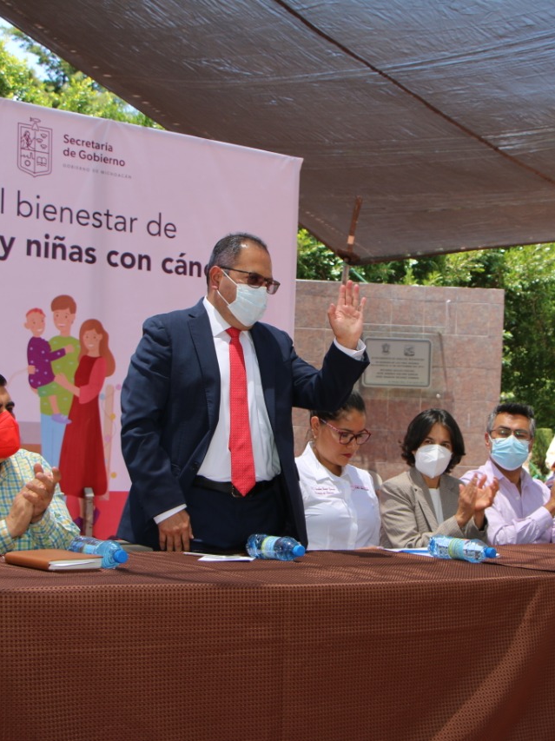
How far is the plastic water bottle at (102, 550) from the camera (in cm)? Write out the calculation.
Endpoints: (76, 537), (125, 563)
Physical size ≈ 12.8 cm
Size in the image = √((125 − 76)² + (563 − 537)²) = 55 px
Focal length ≈ 1010 px
Distance from the camera = focal length × physical size ÷ size in the image = 1010 × 12.8 ÷ 55 = 235.1 cm
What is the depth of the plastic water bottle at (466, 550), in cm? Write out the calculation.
Endpoints: (428, 547), (497, 553)
Physical size ≈ 19.3 cm
Size in the image = √((497 − 428)² + (553 − 547)²) = 69 px
Distance from the camera = focal length × physical size ÷ size in the image = 1010 × 19.3 ÷ 69 = 282.5 cm
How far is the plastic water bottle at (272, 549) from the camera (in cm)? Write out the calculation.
Endpoints: (245, 545), (305, 550)
Physical size ≈ 15.5 cm
Size in the image = √((305 − 245)² + (550 − 545)²) = 60 px
Distance from the camera = focal length × physical size ÷ size in the image = 1010 × 15.5 ÷ 60 = 260.9 cm
